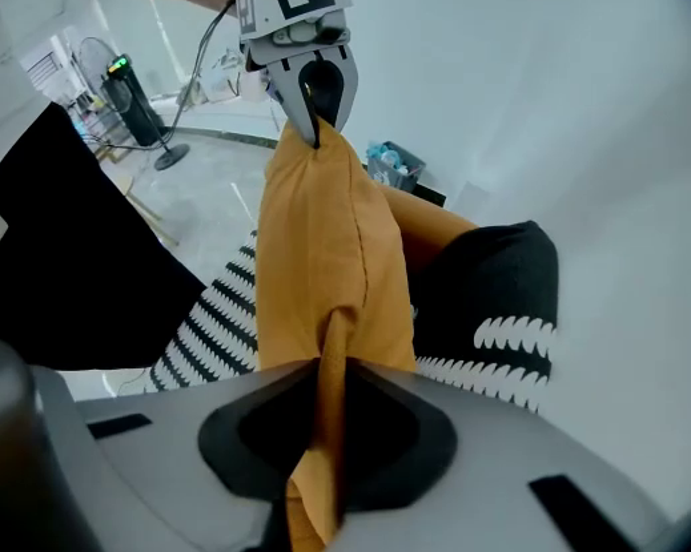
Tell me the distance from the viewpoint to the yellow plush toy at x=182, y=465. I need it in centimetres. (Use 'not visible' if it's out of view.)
not visible
